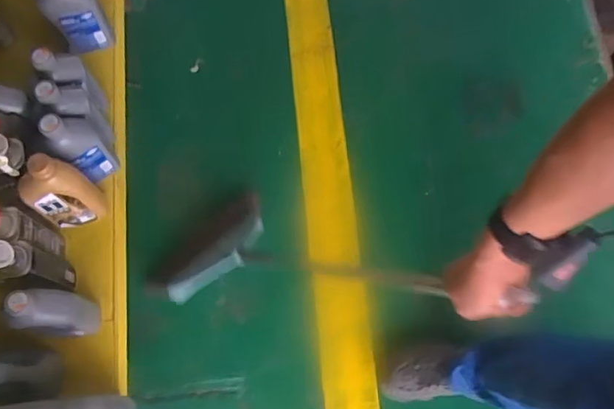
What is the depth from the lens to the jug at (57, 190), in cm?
96.7
